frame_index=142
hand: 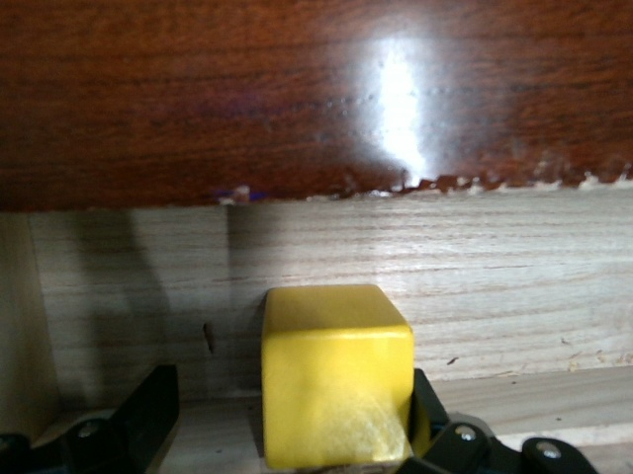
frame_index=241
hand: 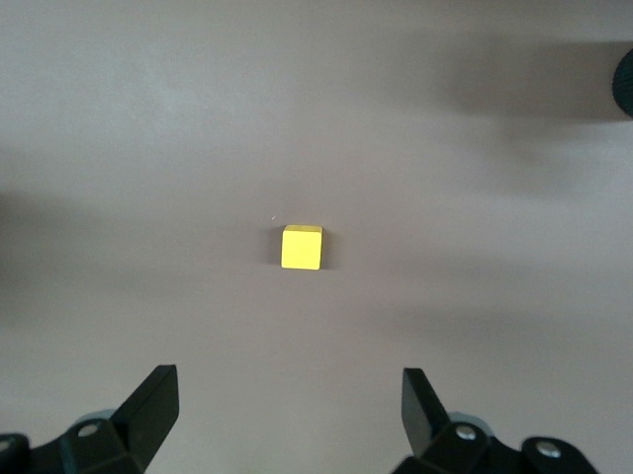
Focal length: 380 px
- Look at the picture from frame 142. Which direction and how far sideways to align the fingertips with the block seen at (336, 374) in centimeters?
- Right by 1.6 cm.
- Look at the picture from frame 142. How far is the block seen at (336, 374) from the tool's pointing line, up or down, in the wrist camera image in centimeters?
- Up by 2.0 cm.
